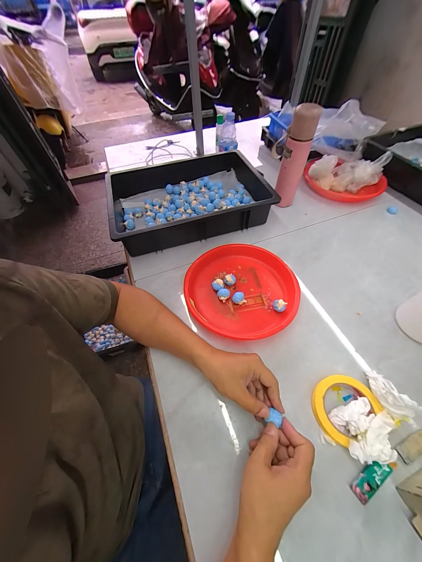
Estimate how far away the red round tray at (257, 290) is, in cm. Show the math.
Edge pixels: (183, 291), (300, 291)
Actual size ≈ 27.9 cm
Size in pixels = 300 − 183 = 117 px
Focal length ≈ 210 px
Distance from the camera = focal length × actual size / size in pixels = 210 × 27.9 / 117 = 50.1 cm
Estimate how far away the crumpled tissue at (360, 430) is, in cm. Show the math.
Edge pixels: (329, 421), (394, 421)
Actual size ≈ 10.4 cm
Size in pixels = 394 − 329 = 65 px
Distance from the camera = focal length × actual size / size in pixels = 210 × 10.4 / 65 = 33.6 cm
